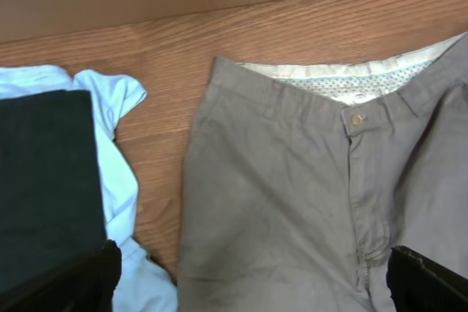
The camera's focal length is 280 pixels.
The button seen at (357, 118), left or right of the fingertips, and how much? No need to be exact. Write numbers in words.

right fourteen centimetres

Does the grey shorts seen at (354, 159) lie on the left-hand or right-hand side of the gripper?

right

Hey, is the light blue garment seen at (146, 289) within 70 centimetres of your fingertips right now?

yes

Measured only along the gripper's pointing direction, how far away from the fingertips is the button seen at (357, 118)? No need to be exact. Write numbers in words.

thirty-one centimetres

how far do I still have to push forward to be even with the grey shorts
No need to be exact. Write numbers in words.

twenty-eight centimetres

